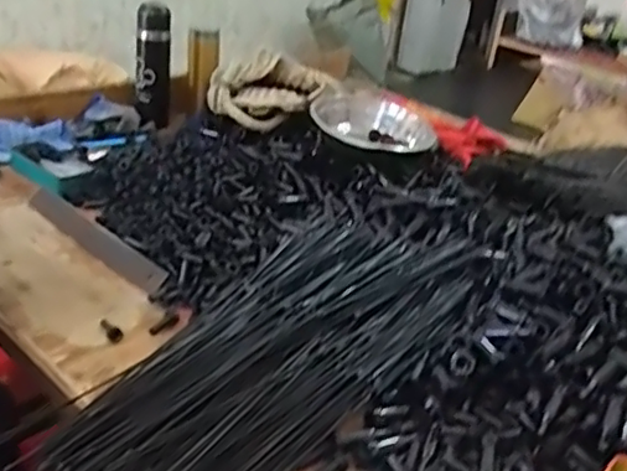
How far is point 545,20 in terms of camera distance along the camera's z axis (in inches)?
94.91

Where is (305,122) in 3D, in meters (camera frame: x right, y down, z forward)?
(-0.015, -0.211, 1.288)

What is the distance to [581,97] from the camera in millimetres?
2394

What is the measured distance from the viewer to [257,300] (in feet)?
2.659

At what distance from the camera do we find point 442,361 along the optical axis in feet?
2.434

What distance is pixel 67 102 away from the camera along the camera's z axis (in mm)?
1232

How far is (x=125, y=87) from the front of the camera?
131.3 centimetres

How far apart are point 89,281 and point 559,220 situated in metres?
0.658

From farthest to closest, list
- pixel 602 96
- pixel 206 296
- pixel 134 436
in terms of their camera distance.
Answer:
pixel 602 96 → pixel 206 296 → pixel 134 436

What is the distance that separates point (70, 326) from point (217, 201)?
0.316 m

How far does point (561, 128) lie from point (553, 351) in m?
1.892

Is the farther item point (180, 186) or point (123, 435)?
point (180, 186)

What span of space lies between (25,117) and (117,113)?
0.547 feet

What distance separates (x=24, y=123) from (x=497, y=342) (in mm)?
855

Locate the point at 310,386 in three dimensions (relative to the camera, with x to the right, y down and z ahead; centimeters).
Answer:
(-0.3, 15.3, 70.1)

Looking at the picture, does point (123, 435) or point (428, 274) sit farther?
point (428, 274)

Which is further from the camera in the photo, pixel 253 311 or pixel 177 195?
pixel 177 195

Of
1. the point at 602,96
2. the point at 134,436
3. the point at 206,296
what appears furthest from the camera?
the point at 602,96

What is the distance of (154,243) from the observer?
3.036 feet

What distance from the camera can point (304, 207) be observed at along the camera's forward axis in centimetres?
108.3

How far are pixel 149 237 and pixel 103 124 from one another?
16.18 inches

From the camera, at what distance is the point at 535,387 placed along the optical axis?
71.7 cm

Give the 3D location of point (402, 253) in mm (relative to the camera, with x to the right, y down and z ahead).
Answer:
(116, 24, 907)
